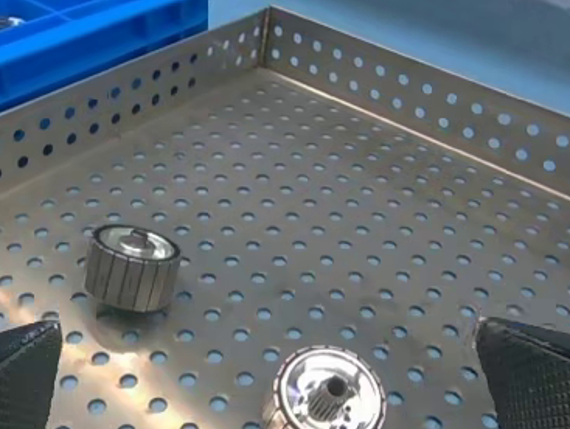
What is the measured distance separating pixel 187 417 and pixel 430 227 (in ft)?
0.577

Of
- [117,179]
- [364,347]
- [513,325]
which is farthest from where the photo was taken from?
[117,179]

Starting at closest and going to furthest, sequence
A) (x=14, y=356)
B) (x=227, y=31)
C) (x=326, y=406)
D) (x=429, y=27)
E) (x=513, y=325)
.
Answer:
(x=14, y=356) → (x=513, y=325) → (x=326, y=406) → (x=227, y=31) → (x=429, y=27)

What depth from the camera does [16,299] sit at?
0.254 meters

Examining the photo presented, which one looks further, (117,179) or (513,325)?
(117,179)

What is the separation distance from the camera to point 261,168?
360 mm

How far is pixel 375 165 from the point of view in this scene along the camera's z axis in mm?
378

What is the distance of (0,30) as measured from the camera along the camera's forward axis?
0.386 metres

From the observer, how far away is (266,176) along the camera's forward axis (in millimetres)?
355

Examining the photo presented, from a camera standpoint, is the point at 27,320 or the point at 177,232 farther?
the point at 177,232

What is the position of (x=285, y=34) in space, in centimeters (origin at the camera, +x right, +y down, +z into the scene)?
(-0.2, -12.4, 44.2)

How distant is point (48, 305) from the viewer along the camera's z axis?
255 mm

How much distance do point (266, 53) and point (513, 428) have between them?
1.292ft

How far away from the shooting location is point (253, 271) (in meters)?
0.294

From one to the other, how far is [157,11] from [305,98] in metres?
0.116

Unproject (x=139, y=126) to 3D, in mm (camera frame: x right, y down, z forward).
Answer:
(-92, -55, 380)

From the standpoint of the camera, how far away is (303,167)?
0.368 meters

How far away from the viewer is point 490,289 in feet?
1.008

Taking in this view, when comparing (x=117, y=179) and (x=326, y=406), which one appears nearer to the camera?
(x=326, y=406)

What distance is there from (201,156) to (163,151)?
0.073 feet

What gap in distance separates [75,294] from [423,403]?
0.155 m

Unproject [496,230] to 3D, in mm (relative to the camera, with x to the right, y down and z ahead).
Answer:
(111, 10, 344)

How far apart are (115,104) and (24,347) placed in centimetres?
29.5
